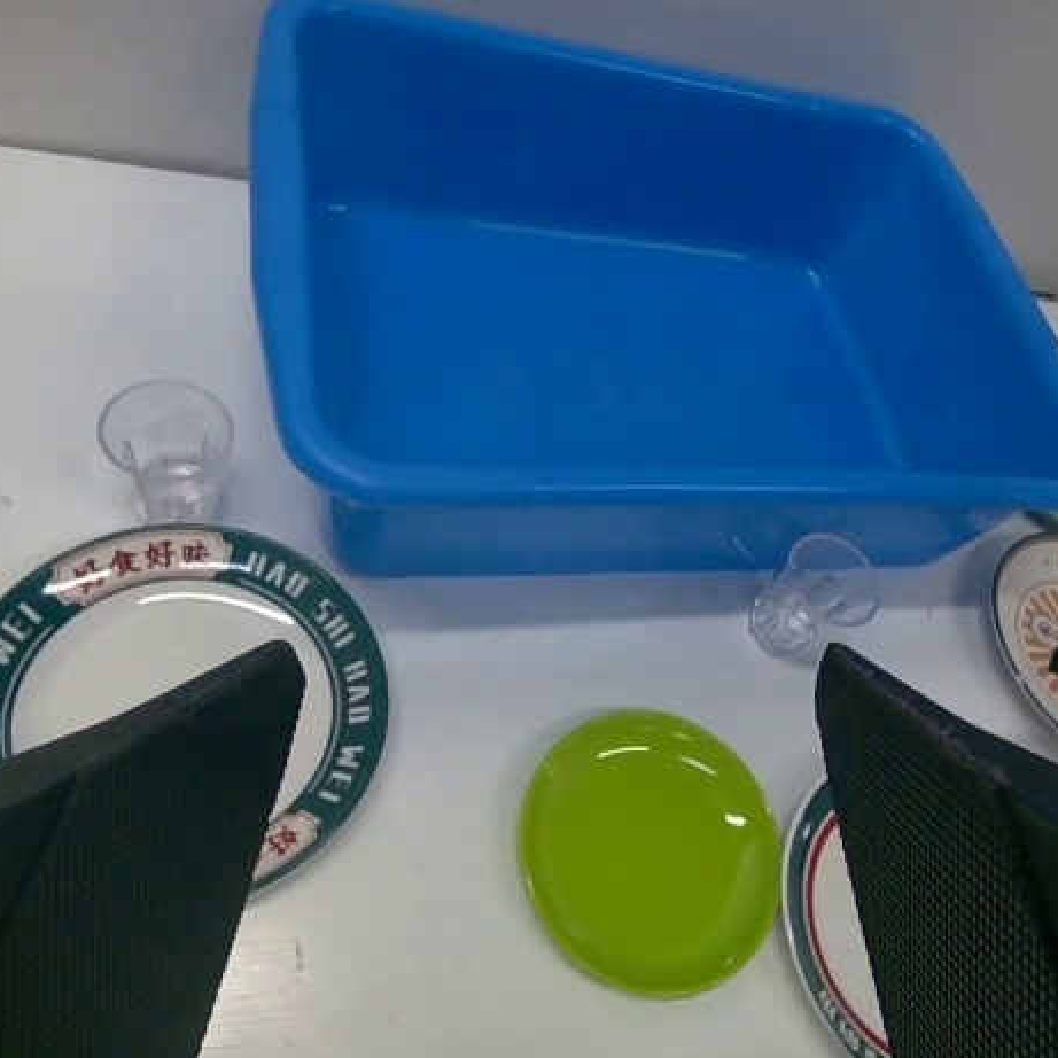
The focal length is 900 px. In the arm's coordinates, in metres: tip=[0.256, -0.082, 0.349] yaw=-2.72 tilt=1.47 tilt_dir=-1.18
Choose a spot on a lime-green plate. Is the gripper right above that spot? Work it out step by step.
Lime-green plate: pixel (648, 831)
Spot straight below the gripper: (342, 971)
Gap right in the picture ≈ 0.152 m
Gap up in the picture ≈ 0.078 m
Picture right, in the arm's axes = (cos(yaw), sin(yaw)) = (cos(-2.72), sin(-2.72)) = (-0.912, -0.409)
Picture up, in the arm's axes = (-sin(yaw), cos(yaw)) = (0.409, -0.912)
Move = gap right * picture right + gap up * picture up = 0.152 * (-0.912, -0.409) + 0.078 * (0.409, -0.912) = (-0.107, -0.133) m
Goal = tip + move = (0.256, -0.082) + (-0.107, -0.133) = (0.149, -0.215) m
Length of the move = sqrt((-0.107)^2 + (-0.133)^2) = 0.171 m
Lined up (within 0.02 m)? 0.171 >= 0.02, so no
